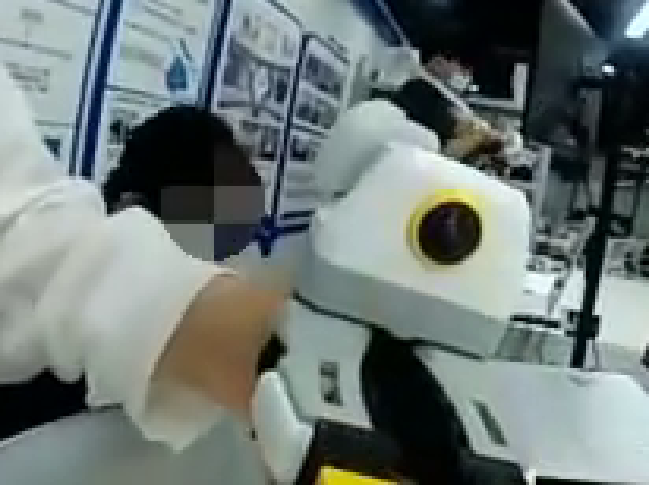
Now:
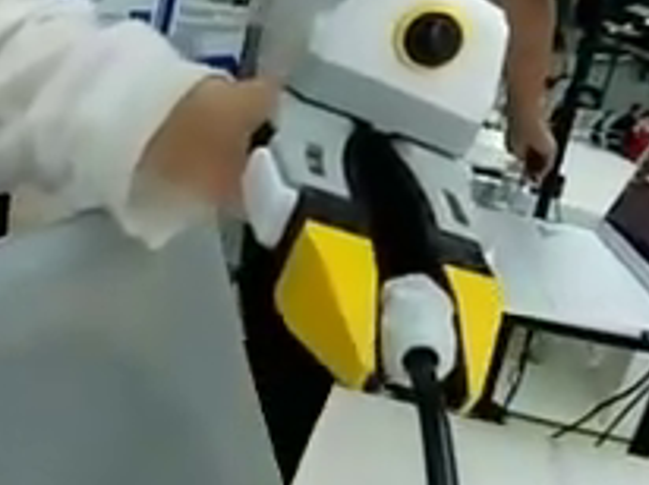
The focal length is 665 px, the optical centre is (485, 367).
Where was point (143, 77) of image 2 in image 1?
[149, 280]
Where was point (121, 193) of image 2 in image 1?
[137, 402]
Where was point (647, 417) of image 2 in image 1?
out of view
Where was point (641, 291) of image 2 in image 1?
out of view
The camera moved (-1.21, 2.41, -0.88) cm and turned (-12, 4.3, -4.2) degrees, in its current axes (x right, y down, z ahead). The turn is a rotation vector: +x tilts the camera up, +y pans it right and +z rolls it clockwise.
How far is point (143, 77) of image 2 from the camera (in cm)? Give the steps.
Match in image 1: (149, 280)
Lens distortion: too large to triangulate
Estimated depth ≈ 27.3 cm
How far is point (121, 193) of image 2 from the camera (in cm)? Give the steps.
Match in image 1: (137, 402)
Lens distortion: too large to triangulate
Estimated depth ≈ 28.3 cm
